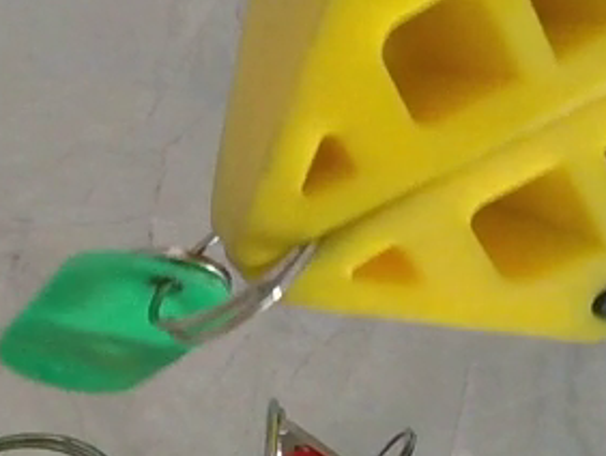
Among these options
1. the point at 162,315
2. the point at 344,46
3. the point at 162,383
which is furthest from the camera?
the point at 162,383

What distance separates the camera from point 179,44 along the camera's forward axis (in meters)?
0.402

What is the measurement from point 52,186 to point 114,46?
8.4 centimetres

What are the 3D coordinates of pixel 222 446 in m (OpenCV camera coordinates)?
(-0.030, 0.080, 0.307)

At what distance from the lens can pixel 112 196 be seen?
0.348 meters

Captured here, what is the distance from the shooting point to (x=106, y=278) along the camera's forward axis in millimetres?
93

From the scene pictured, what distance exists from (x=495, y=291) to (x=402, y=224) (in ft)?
0.038

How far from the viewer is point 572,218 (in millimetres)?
82

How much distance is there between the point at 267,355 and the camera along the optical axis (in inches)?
13.03

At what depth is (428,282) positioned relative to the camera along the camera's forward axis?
8.2 centimetres

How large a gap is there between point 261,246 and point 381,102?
18 mm

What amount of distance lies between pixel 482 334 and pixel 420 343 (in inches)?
1.21

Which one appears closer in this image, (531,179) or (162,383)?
(531,179)

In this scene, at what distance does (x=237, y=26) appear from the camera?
0.419 m

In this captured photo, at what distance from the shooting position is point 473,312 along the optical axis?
8.4 centimetres

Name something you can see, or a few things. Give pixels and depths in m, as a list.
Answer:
- green key (95, 321): 0.095 m

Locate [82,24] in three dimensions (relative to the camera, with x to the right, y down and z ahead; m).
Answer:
(-0.103, -0.095, 0.391)

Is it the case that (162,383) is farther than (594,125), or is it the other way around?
(162,383)
